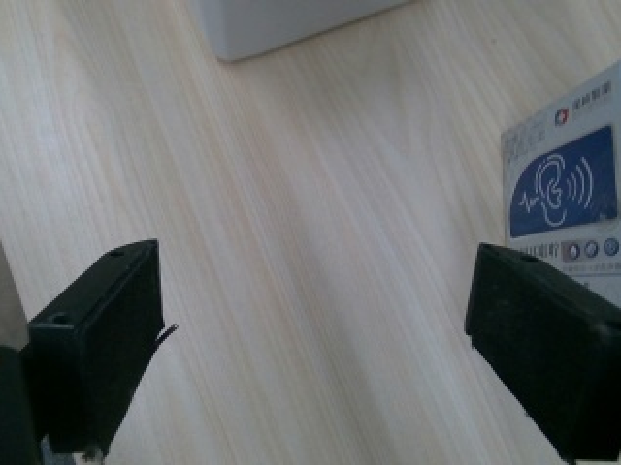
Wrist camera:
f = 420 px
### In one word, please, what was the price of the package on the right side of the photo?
Unknown

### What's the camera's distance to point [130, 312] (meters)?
approximately 0.079m

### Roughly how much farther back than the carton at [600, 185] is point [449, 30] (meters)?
approximately 0.082m

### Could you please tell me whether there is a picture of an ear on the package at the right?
Yes, there is.

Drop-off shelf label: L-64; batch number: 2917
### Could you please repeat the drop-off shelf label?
Shelf label L-64

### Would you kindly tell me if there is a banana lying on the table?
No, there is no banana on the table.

